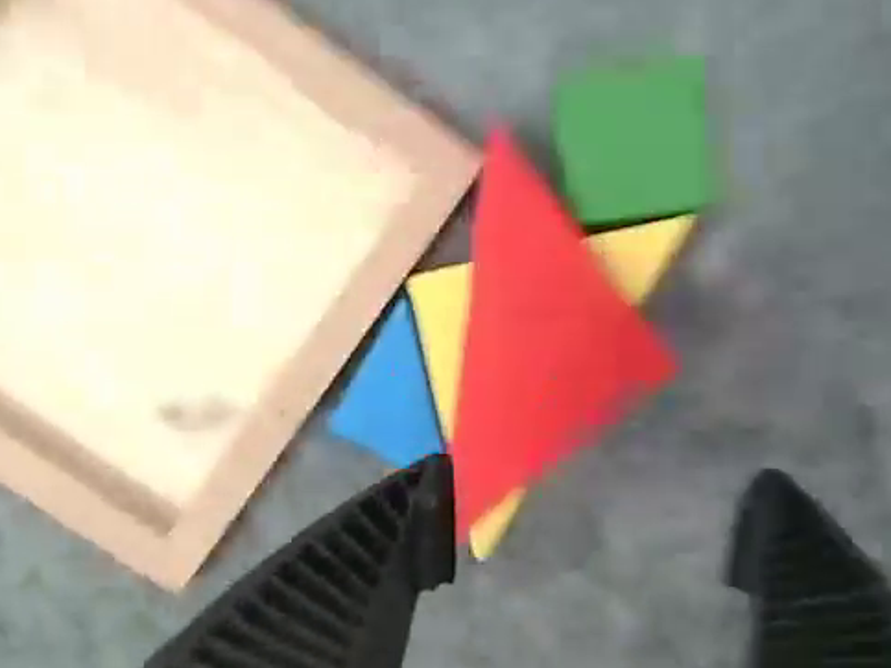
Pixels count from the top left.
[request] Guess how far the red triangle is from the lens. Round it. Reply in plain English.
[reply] Depth: 8 inches.
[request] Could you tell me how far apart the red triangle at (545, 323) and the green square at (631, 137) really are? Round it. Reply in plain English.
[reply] That's roughly 2 inches.
